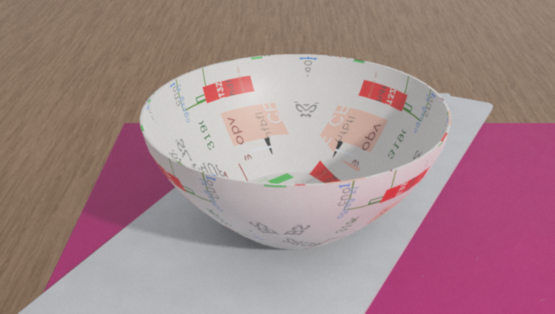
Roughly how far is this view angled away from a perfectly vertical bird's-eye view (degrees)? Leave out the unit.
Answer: 62
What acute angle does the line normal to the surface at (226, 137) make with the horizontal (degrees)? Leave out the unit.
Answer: 39
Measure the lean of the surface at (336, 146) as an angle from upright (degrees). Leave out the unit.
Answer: 43
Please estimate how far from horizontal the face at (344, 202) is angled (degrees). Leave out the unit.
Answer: 67
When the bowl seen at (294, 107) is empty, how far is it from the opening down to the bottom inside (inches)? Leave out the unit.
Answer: 4
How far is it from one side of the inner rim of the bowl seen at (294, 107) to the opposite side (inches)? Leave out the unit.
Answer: 9
